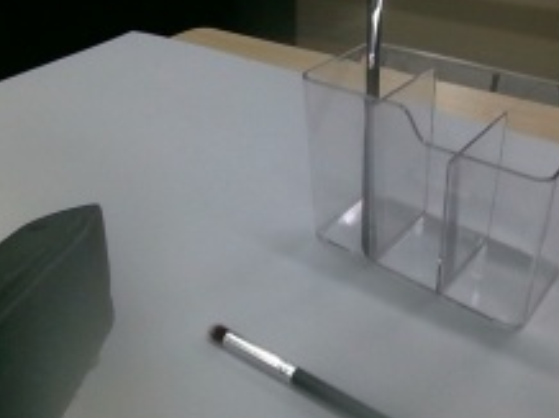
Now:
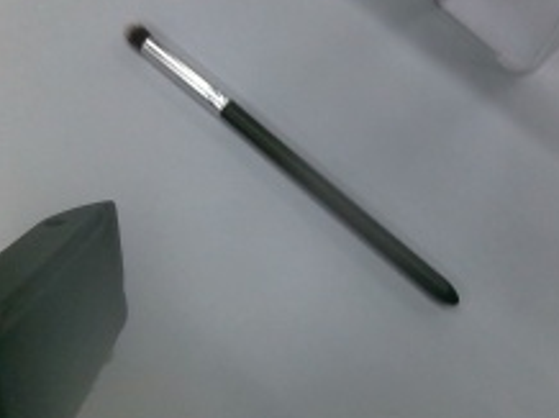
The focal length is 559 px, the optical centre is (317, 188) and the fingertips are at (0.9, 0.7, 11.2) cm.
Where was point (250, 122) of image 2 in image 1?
[315, 381]
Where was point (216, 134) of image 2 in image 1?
[286, 397]
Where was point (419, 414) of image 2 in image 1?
out of view
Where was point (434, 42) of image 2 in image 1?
[444, 319]
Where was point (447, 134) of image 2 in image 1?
[473, 377]
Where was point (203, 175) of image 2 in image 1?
out of view
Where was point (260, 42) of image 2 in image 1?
[313, 330]
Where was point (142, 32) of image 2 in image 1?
[223, 329]
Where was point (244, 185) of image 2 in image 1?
out of view
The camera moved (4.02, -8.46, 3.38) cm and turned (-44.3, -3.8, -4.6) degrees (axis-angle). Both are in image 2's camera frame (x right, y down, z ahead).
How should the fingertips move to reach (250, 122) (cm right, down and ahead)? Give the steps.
In image 1: (315, 381)
Lens distortion: small
Corrected for the turn = (315, 381) rotated by (44.3, 3.8, 4.6) degrees = (357, -75)
Parallax in y = -75 - 122 = -197 px
Pixels from centre = -75 - 188 = -263 px
Depth = (focal length · move down - pixels from centre · move ahead) / parallax = (559 · (-8.46) - (-263) · 3.38) / (-197) = (-4729.14 - (-888.94)) / (-197) = -3840.2 / (-197) = 19.5 cm
Right of the camera = (x - centre x) · depth / focal length = (250 - 317) · 19.5 / 559 = -2.3 cm
Down from the camera = (y - centre y) · depth / focal length = (122 - 188) · 19.5 / 559 = -2.3 cm
Offset = (right, down, depth) - fingertips = (-2.3, -2.3, 19.5) - (0.9, 0.7, 11.2) = (-3.2, -3.0, 8.3) cm
Between the fingers? no
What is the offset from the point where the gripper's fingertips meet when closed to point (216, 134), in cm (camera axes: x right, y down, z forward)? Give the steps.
In image 1: (286, 397)
Lens distortion: small
Corrected for the turn = (286, 397) rotated by (44.3, 3.8, 4.6) degrees = (326, -60)
Parallax in y = -60 - 134 = -194 px
Pixels from centre = -60 - 188 = -248 px
Depth = (focal length · move down - pixels from centre · move ahead) / parallax = (559 · (-8.46) - (-248) · 3.38) / (-194) = (-4729.14 - (-838.24)) / (-194) = -3890.9 / (-194) = 20.1 cm
Right of the camera = (x - centre x) · depth / focal length = (216 - 317) · 20.1 / 559 = -3.6 cm
Down from the camera = (y - centre y) · depth / focal length = (134 - 188) · 20.1 / 559 = -1.9 cm
Offset = (right, down, depth) - fingertips = (-3.6, -1.9, 20.1) - (0.9, 0.7, 11.2) = (-4.5, -2.6, 8.9) cm
Between the fingers? no
